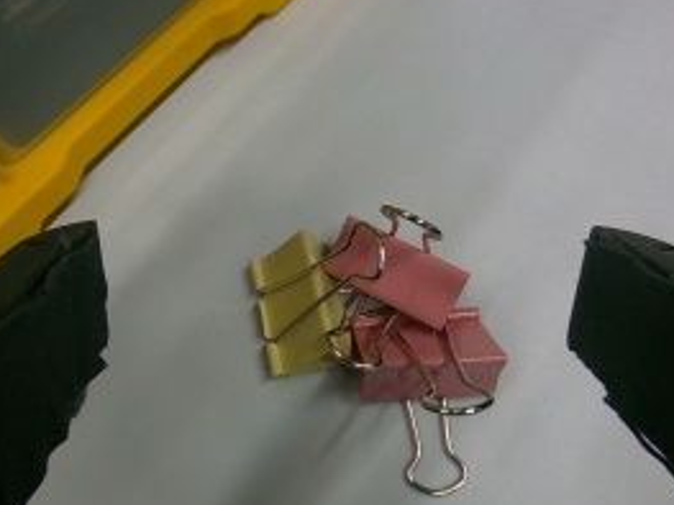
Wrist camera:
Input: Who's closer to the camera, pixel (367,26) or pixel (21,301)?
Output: pixel (21,301)
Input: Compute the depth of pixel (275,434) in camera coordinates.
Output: around 17.5 cm
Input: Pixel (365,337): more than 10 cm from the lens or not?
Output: yes
